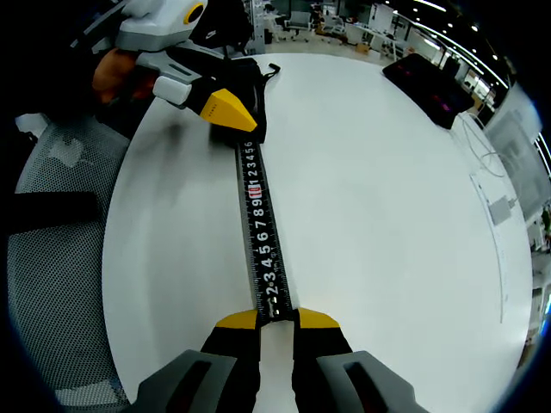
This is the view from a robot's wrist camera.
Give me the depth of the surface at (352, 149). 18.5 cm
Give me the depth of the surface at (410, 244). 14.1 cm
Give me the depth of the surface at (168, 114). 23.7 cm
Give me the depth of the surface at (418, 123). 21.0 cm
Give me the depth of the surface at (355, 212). 15.5 cm
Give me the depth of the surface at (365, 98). 23.0 cm
